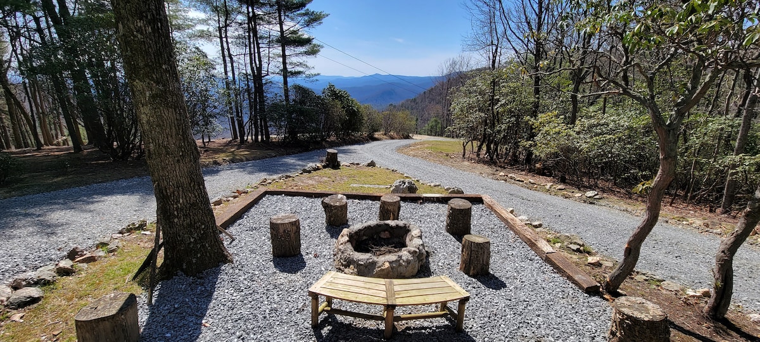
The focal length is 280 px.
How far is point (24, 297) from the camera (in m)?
2.607
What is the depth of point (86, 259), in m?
3.400
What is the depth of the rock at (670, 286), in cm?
332.1
